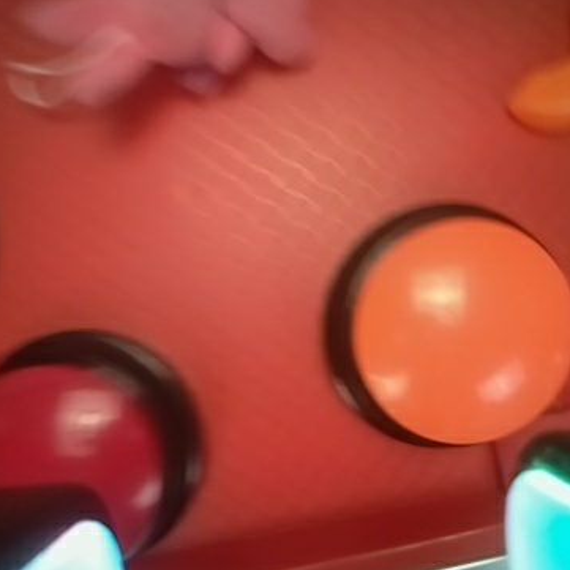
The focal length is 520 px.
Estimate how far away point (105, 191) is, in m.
0.20
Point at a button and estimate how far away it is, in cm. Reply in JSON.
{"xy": [450, 319], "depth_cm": 16.6}
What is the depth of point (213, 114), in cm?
19.8
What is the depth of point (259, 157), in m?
0.20
